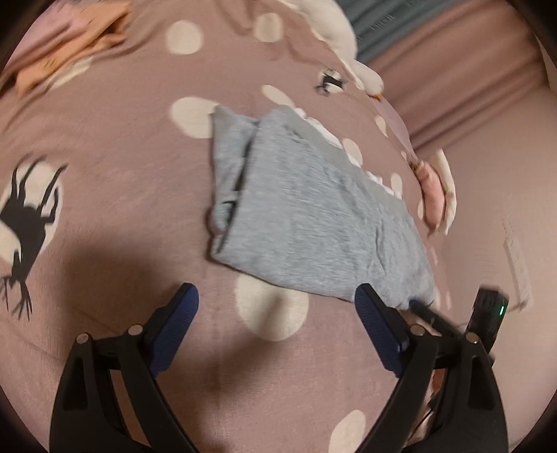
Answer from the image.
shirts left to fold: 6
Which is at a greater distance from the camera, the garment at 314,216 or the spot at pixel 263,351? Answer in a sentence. Between the garment at 314,216 and the spot at pixel 263,351, the greater distance from the camera belongs to the garment at 314,216.
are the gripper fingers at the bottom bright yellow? no, the gripper fingers at the bottom are black.
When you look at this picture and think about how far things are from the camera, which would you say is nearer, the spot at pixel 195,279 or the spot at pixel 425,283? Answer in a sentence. Out of the spot at pixel 195,279 and the spot at pixel 425,283, closest to the camera is the spot at pixel 195,279.
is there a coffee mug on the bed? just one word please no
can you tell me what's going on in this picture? a folded grey piece of cloth is lying on a brownish-pink bedcover with pale spots and dark animal prints. two black gripper fingers reach in from the bottom, and another dark gripper is off to the right. some pink and orange cloth sits in the top left corner.
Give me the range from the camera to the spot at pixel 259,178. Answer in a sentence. From where the picture was taken, the spot at pixel 259,178 is about 18.4 centimeters away.
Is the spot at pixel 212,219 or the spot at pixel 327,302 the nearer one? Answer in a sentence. In the depth comparison of the spot at pixel 212,219 and the spot at pixel 327,302, the closer one is the spot at pixel 212,219.
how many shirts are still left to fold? there are 6 shirts left to fold.
